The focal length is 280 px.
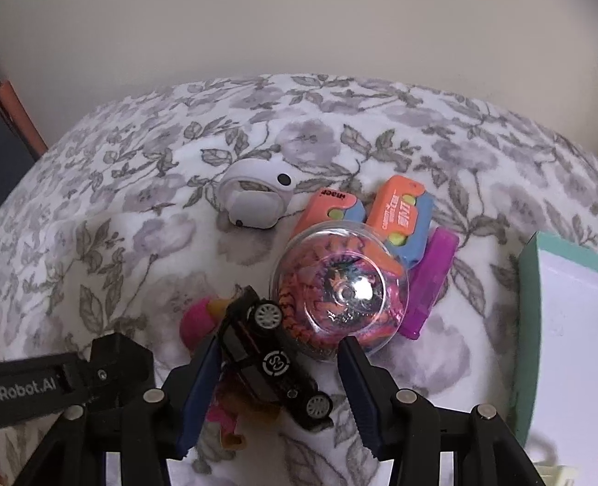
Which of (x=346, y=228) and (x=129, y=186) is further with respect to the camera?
(x=129, y=186)

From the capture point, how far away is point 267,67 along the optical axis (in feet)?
1.347

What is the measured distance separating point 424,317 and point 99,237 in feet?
0.956

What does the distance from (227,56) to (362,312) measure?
49.0 cm

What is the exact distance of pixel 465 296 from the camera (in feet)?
0.514

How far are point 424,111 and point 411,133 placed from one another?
0.058 meters

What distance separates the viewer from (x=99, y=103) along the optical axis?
605mm

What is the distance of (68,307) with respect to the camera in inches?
7.55

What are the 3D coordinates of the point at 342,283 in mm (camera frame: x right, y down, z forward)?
(19, 17, 119)

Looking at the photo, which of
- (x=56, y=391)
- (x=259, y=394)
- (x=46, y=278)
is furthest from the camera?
(x=46, y=278)

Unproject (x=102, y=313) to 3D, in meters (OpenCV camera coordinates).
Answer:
(-0.158, 0.054, 0.184)

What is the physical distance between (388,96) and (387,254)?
0.269 metres

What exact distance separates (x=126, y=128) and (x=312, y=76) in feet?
1.053

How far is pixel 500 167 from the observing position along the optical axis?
219 millimetres

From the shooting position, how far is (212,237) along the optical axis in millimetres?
212

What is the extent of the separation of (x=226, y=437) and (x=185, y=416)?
0.068 m

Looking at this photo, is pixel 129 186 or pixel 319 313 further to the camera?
pixel 129 186

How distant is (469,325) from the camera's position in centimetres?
14.5

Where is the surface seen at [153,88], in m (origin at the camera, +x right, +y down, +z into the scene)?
(-0.316, -0.358, 0.513)

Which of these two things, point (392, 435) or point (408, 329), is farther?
point (408, 329)

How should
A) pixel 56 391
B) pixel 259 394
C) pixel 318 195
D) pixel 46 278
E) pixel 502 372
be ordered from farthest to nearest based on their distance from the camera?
pixel 46 278 > pixel 318 195 > pixel 502 372 > pixel 259 394 > pixel 56 391

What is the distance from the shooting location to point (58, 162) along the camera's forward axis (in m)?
0.412

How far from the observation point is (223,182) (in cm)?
19.2
